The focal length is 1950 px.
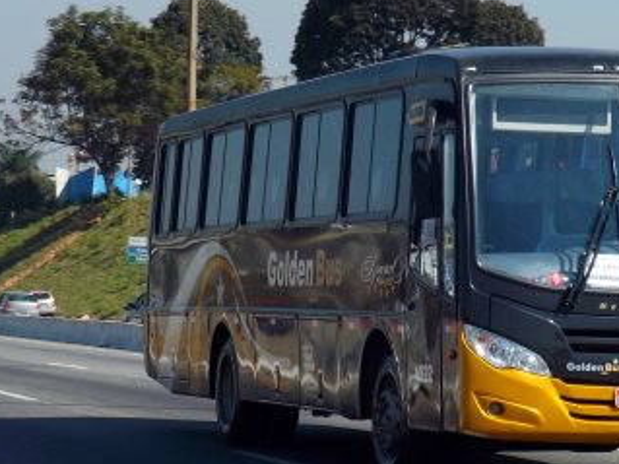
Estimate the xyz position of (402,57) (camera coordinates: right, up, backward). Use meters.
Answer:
(0.70, 1.31, -14.64)

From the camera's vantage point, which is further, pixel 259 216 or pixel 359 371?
pixel 259 216

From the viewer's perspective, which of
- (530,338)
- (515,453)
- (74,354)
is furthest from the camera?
(74,354)

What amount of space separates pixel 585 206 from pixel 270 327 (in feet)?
16.1

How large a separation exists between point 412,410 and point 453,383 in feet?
2.93

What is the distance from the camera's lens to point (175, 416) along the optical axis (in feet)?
74.9

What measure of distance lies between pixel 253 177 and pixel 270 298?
1.35 meters

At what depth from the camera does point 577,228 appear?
1276cm

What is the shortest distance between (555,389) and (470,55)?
2424 millimetres

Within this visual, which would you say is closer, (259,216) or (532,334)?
(532,334)

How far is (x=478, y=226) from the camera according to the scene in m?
12.8

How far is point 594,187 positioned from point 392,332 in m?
2.01

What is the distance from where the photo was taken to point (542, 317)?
12572 mm

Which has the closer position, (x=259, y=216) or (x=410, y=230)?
(x=410, y=230)

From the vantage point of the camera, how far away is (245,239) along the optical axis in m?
17.8

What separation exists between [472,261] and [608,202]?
0.98m

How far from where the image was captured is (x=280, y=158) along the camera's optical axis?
1710 centimetres

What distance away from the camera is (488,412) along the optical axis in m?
12.6

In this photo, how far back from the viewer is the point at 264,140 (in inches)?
692

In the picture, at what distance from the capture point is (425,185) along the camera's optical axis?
1319cm

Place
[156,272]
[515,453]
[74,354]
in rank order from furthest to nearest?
[74,354] → [156,272] → [515,453]

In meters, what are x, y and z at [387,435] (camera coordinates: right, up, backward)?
(0.57, -1.49, -14.33)

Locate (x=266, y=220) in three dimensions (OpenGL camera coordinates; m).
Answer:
(-0.38, 0.10, -17.34)
